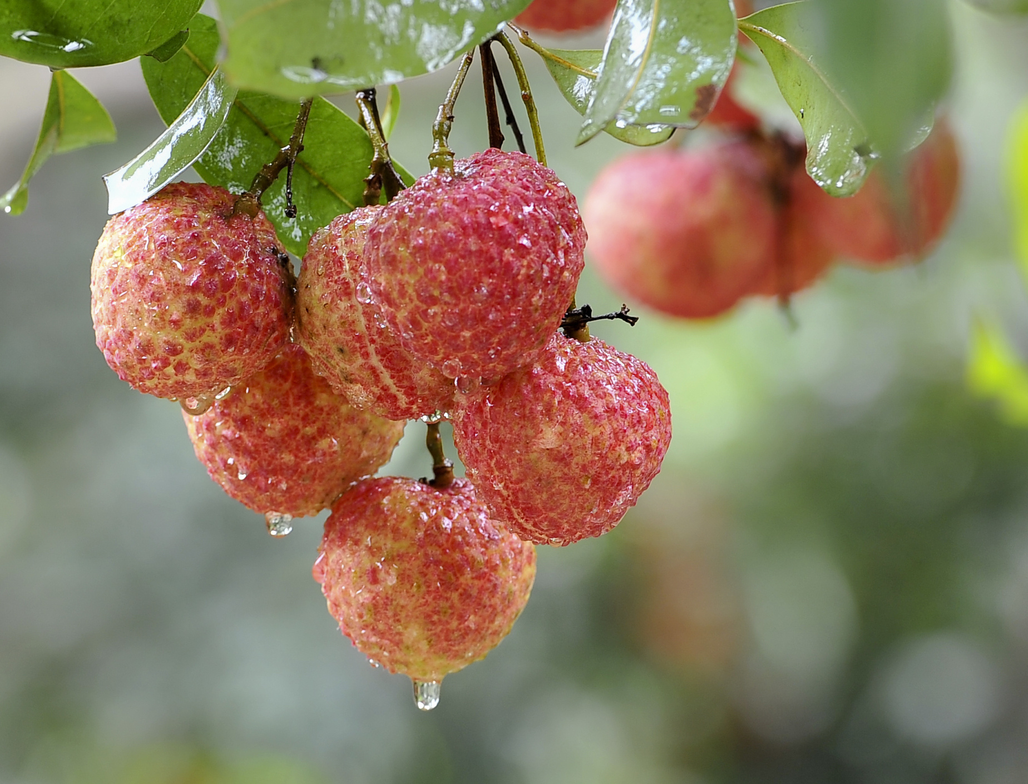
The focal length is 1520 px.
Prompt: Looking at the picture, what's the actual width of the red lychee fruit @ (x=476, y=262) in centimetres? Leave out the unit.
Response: 3.3

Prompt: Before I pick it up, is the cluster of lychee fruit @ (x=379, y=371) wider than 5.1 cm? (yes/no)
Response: yes

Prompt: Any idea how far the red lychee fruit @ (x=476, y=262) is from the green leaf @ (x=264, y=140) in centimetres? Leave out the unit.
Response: 6.7

